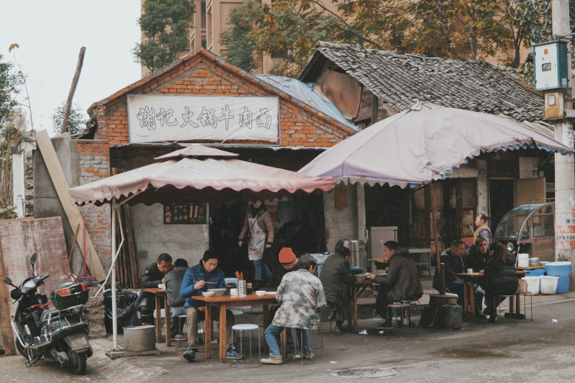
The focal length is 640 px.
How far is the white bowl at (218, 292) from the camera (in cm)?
814.1
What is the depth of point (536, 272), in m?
13.031
